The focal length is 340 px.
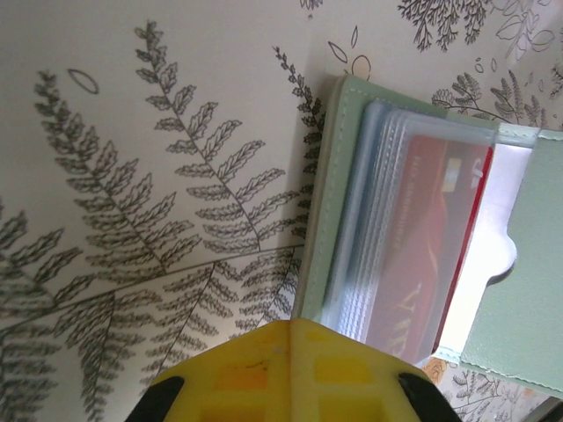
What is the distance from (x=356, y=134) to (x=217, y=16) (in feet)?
0.144

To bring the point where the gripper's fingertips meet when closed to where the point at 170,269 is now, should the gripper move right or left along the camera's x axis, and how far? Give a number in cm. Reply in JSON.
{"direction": "left", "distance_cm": 2.8}

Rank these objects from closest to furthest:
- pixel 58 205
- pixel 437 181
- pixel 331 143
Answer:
pixel 58 205 → pixel 331 143 → pixel 437 181

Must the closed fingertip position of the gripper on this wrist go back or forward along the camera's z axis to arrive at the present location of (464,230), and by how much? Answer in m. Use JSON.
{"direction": "forward", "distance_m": 0.034}

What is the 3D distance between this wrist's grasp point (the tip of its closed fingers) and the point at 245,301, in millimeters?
16

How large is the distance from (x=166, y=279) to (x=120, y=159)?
1.14 inches

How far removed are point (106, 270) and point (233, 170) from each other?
0.035m

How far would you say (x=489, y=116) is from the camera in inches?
5.50

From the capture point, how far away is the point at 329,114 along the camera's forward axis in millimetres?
88

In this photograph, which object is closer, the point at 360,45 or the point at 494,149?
the point at 360,45

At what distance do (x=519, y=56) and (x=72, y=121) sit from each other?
164 millimetres

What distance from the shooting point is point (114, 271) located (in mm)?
72

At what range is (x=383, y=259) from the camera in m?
0.102

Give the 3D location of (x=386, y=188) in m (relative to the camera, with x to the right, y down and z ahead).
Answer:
(0.028, -0.006, 0.095)

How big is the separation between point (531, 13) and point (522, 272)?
104mm

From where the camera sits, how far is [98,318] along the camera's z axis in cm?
7.2

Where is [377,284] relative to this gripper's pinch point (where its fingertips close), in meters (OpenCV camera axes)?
(0.027, -0.012, 0.010)

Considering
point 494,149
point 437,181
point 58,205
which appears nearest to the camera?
point 58,205

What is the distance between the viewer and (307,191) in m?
0.096

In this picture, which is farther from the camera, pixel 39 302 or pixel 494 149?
pixel 494 149

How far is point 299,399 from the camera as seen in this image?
5.7 centimetres

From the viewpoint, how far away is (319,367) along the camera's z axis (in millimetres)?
71

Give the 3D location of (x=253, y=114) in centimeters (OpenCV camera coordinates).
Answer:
(-0.7, -2.3, 8.0)

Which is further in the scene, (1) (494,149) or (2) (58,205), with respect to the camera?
(1) (494,149)

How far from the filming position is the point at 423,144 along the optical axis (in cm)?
9.8

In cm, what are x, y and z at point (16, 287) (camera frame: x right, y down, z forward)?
(-4.9, 1.4, 6.2)

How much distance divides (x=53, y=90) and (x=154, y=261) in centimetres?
3.8
